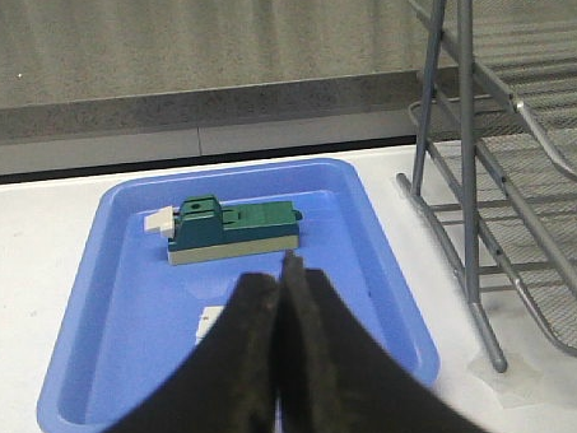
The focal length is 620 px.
Say which is nearer to the lens: the grey counter near (128,57) or the blue tray near (128,312).
The blue tray is nearer.
Is the green block near (235,227) or is the spot at pixel (252,127) the farther one from the camera?
The spot at pixel (252,127) is further.
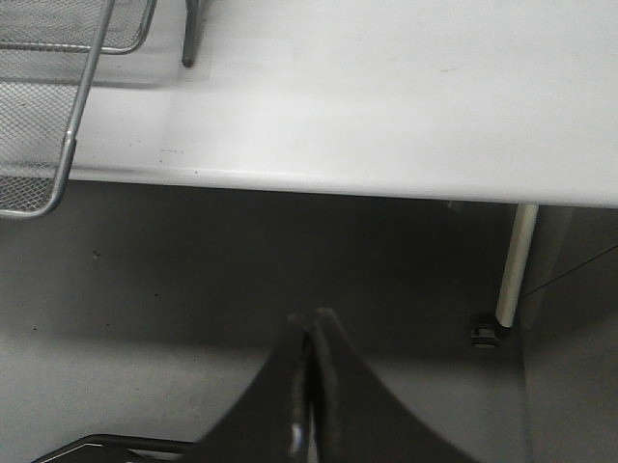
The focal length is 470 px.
Say which is nearer to the lens: the spot at pixel (604,124) or the spot at pixel (69,359).
The spot at pixel (604,124) is nearer.
Is the spot at pixel (41,364) or is the table near (386,107) the farther one from the camera?
The spot at pixel (41,364) is further.
